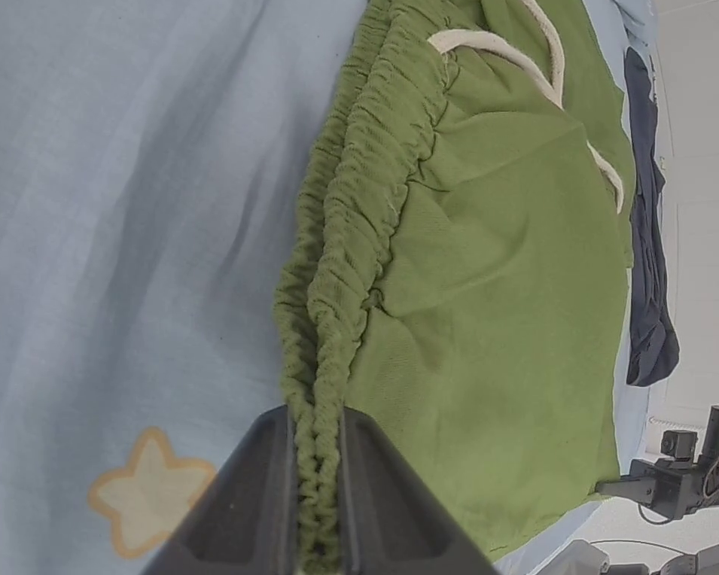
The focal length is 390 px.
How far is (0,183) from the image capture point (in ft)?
0.190

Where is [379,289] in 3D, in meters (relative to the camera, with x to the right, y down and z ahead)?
(0.006, 0.001, 0.117)

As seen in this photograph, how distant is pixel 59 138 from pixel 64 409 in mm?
61

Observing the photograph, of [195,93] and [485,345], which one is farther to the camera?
[485,345]

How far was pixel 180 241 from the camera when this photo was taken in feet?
0.291

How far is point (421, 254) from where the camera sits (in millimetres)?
123

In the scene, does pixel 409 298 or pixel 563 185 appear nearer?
pixel 409 298

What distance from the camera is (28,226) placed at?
64 millimetres

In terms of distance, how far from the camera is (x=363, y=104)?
106 millimetres

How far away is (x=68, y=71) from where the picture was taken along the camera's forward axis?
63mm

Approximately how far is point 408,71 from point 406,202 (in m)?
0.042

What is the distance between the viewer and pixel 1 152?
57 millimetres

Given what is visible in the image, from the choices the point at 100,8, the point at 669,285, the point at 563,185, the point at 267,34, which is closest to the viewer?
the point at 100,8

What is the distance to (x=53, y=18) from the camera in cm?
5.7

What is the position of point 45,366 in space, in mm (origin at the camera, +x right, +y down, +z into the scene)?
(-67, 20, 70)

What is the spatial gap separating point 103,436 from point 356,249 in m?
0.080

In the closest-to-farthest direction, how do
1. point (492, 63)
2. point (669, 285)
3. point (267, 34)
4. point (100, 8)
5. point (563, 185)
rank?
point (100, 8), point (267, 34), point (492, 63), point (563, 185), point (669, 285)

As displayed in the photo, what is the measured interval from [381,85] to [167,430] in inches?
4.49

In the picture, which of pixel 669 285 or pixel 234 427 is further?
pixel 669 285

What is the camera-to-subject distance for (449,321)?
14.1 cm

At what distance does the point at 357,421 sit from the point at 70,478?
0.229 feet

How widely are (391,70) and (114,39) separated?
0.080m

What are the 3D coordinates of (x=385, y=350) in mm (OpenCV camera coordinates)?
(8, 19, 119)
